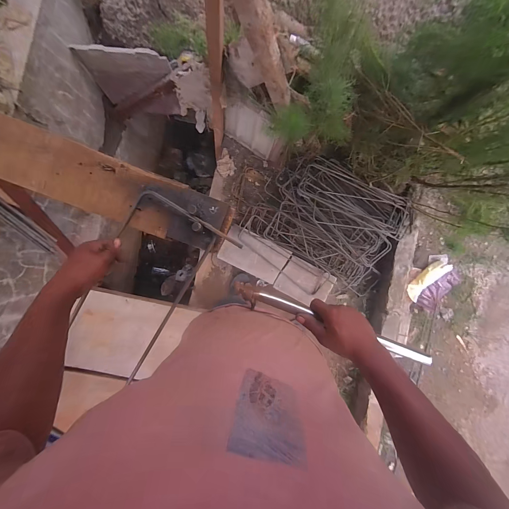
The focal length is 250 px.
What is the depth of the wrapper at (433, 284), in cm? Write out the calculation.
Endpoints: (452, 264), (414, 303)
Physical span ≈ 29.1 cm
Span in the image = √((452 − 414)² + (303 − 264)²) = 54 px
Depth = focal length × physical span / span in the image = 250 × 29.1 / 54 = 134.7 cm
